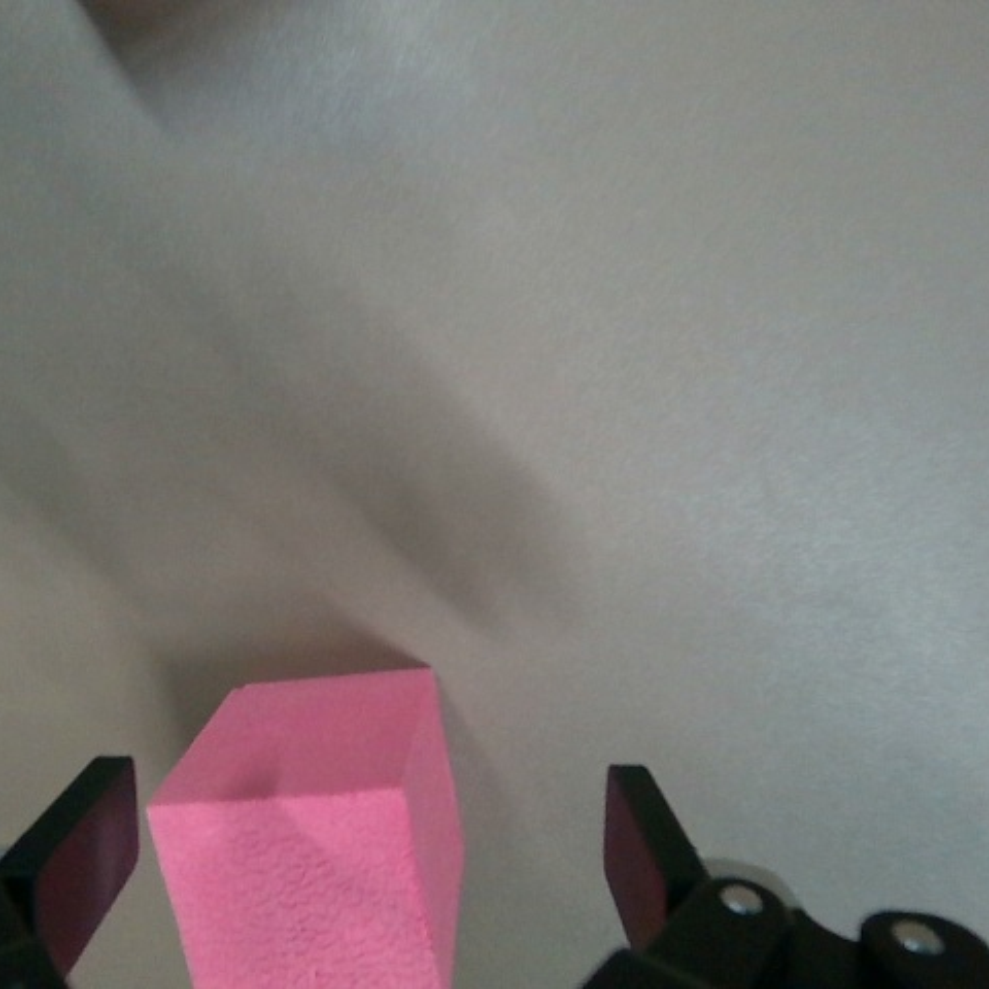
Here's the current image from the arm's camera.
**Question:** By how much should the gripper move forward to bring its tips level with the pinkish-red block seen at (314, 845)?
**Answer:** The pinkish-red block seen at (314, 845): 0.7 centimeters.

